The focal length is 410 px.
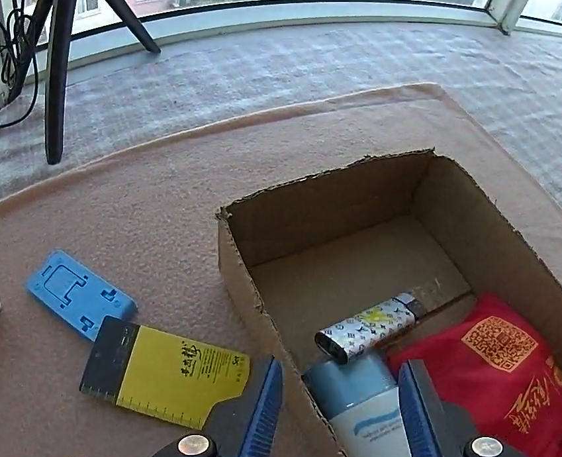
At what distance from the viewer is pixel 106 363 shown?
20.8cm

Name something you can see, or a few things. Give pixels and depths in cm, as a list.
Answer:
- tripod [63, 33]: 27.3 cm

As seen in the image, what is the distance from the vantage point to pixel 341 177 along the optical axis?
0.25 metres

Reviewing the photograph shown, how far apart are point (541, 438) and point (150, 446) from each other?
209mm

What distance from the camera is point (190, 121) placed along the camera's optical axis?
35.5cm

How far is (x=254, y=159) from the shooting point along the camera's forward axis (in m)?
0.33

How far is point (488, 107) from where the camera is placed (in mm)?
464

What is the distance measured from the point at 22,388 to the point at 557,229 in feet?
1.51

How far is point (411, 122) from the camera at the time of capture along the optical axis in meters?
0.40

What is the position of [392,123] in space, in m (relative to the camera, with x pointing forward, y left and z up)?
(0.393, -0.110, 0.108)

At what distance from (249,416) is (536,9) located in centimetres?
111.8

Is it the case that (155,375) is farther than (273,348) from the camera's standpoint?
Yes

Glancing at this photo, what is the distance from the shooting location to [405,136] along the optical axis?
0.38 meters

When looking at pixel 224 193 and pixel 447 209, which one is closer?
pixel 447 209

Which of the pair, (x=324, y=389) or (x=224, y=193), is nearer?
(x=324, y=389)

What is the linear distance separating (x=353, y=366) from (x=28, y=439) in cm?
19.4

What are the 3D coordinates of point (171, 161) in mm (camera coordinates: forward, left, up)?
(320, 90, 55)

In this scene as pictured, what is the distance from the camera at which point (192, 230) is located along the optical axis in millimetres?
281
